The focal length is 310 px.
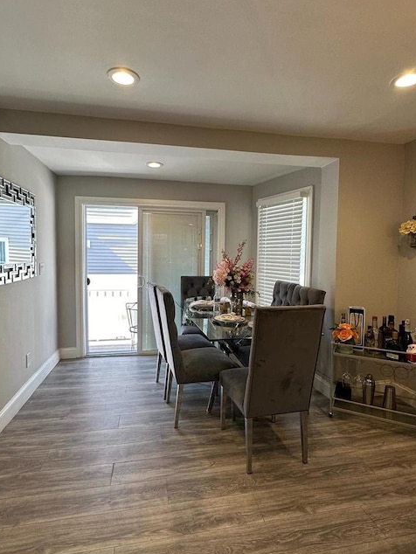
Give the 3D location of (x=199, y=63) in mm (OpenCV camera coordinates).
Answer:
(-47, -1171, 1694)

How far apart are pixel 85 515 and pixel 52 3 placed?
246 centimetres

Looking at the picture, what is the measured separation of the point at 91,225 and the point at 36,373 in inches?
100

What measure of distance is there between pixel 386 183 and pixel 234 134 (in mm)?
1556

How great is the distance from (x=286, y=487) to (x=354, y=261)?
202 centimetres

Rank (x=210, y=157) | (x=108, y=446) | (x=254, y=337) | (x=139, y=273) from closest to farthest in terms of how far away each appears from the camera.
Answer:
(x=254, y=337), (x=108, y=446), (x=210, y=157), (x=139, y=273)

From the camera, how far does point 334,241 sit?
3.02 meters

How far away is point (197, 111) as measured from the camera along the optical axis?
7.59ft

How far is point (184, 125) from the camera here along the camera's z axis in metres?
2.56

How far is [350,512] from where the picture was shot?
1767 mm

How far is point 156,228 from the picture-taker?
4420 mm

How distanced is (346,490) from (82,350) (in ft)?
11.4

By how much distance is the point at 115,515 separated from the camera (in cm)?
170

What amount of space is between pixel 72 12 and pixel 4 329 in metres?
2.23

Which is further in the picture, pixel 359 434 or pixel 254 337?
pixel 359 434

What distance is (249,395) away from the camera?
6.79 ft

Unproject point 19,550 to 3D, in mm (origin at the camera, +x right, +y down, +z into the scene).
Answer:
(-895, 1292, 1490)

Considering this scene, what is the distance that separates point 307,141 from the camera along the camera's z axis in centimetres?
282

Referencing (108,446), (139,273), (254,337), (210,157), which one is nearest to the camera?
(254,337)

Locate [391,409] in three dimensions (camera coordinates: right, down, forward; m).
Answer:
(1.57, 1.13, 2.74)

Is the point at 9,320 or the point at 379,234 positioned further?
the point at 379,234

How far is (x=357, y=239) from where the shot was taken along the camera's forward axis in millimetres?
3019

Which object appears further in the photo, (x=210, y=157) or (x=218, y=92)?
(x=210, y=157)
